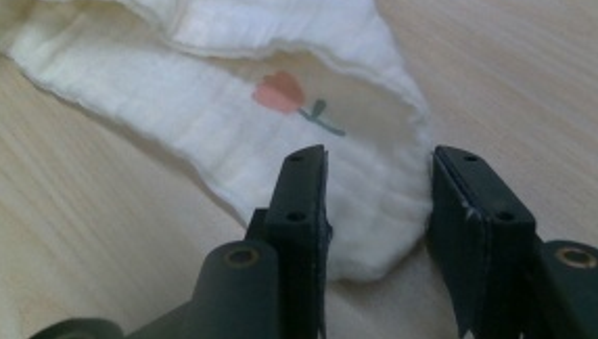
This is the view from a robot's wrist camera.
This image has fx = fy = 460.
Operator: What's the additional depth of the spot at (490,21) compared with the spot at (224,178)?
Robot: Around 29 mm deeper.
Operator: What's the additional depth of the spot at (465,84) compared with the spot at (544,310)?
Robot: Around 61 mm deeper.
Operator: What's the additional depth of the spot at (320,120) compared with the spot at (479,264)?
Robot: Around 38 mm deeper.
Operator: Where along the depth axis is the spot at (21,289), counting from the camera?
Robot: The depth is 116 mm.
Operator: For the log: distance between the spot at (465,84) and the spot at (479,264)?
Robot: Close to 69 mm.
